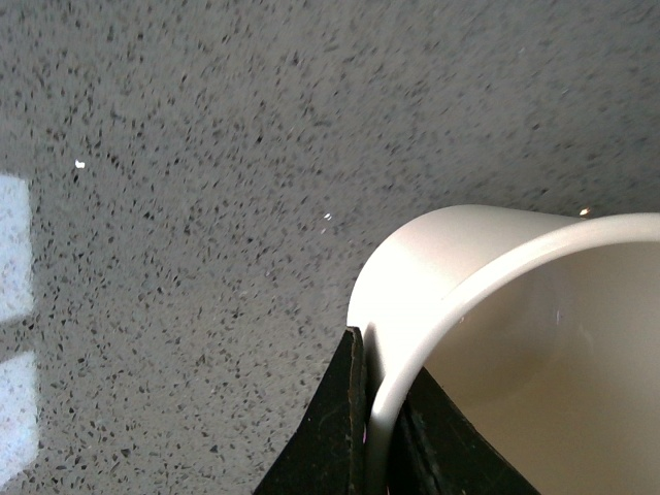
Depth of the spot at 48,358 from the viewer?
That's 15.8 centimeters.
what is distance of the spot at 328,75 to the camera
About 16.6 centimeters from the camera.
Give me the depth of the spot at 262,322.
I'd say 16.6 centimeters.
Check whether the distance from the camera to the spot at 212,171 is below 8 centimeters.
no
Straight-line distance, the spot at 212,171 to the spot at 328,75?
They're about 6.1 centimeters apart.
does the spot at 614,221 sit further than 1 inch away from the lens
yes
